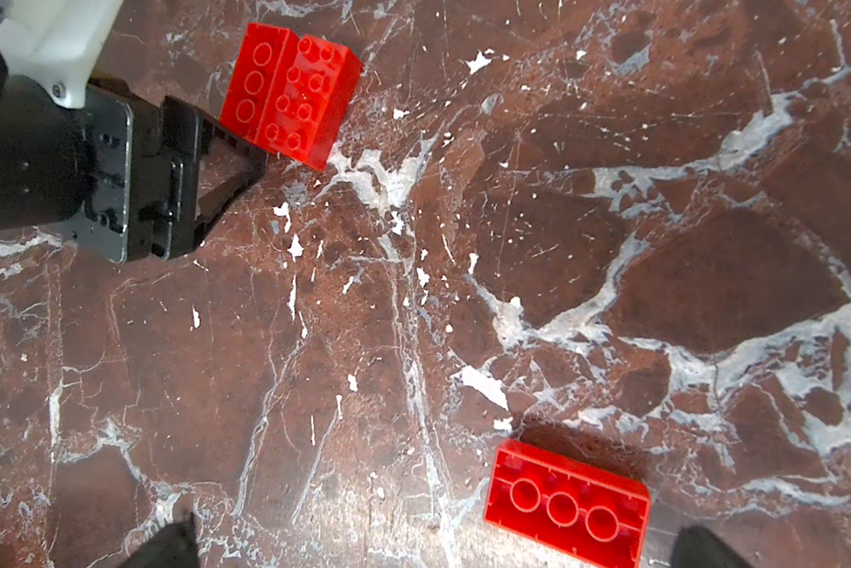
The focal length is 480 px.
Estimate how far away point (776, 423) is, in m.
0.200
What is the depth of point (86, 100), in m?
0.195
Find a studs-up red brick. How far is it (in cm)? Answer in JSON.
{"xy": [295, 78], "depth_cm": 27.1}
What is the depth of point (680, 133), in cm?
22.1
